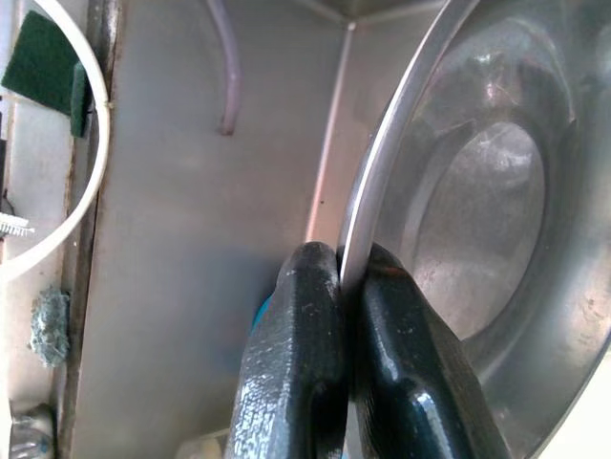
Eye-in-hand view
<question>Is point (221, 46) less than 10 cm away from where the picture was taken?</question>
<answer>no</answer>
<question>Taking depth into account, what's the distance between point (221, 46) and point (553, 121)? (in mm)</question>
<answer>277</answer>
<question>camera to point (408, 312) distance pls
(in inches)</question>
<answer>2.6</answer>
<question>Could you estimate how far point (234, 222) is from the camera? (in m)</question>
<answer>0.384</answer>
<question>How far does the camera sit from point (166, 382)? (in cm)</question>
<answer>38.3</answer>
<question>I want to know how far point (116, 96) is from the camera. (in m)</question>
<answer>0.297</answer>
